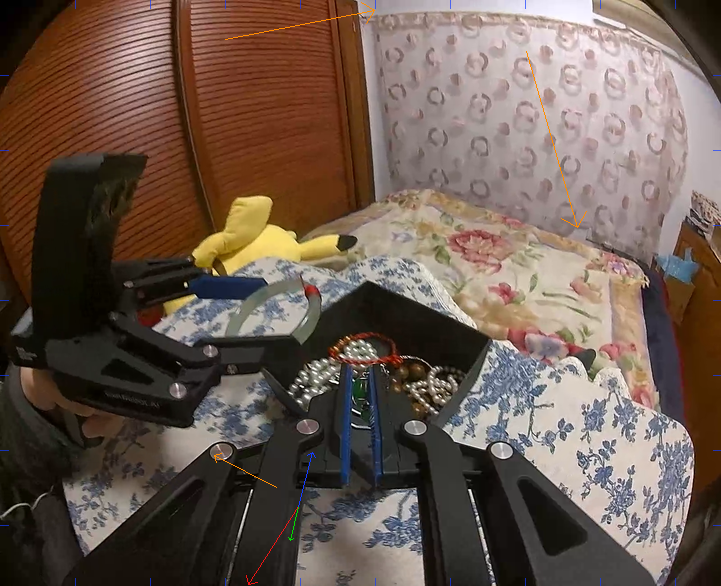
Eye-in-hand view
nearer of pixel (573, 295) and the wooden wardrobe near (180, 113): the wooden wardrobe near (180, 113)
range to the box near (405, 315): 0.240 meters
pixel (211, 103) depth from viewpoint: 0.602 meters
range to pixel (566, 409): 0.181 meters
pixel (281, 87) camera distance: 0.765 meters
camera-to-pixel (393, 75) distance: 1.570 meters
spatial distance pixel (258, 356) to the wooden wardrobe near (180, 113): 0.904 meters
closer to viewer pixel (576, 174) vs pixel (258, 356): pixel (258, 356)
